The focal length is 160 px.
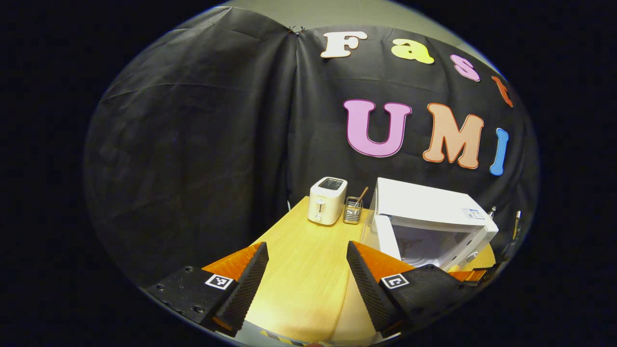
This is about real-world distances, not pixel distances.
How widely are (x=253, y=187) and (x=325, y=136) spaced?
0.454 metres

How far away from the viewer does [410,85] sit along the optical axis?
1.596 ft

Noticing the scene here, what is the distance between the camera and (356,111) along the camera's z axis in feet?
2.200

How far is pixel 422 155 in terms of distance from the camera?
563 mm

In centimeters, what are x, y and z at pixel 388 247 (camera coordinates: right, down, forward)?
(12.0, 12.1, 18.5)

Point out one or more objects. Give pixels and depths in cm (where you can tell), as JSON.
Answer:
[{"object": "wire cutlery holder", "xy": [353, 210]}, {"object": "microwave", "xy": [429, 217], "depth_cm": 24.5}, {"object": "table", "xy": [299, 274], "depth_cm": 33.0}, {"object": "white toaster", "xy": [328, 200], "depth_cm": 51.0}]

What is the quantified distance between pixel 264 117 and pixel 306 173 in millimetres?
402

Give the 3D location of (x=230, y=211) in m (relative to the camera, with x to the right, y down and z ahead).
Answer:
(-0.298, 0.153, 0.526)

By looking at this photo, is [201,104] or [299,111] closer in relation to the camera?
[201,104]

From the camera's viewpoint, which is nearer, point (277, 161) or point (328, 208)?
point (328, 208)

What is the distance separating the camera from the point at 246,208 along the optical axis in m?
0.592

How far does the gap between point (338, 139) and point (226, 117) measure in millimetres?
529

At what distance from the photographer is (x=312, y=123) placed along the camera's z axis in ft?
2.556

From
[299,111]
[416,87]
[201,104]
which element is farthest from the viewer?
[299,111]

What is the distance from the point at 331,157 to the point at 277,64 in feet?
2.250

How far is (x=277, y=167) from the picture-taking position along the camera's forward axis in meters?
0.803

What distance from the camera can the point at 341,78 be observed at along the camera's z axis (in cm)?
65.7

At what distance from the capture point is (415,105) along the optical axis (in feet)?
1.671
